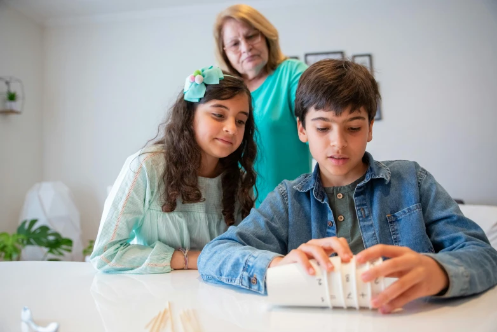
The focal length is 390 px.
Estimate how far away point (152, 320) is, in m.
0.647
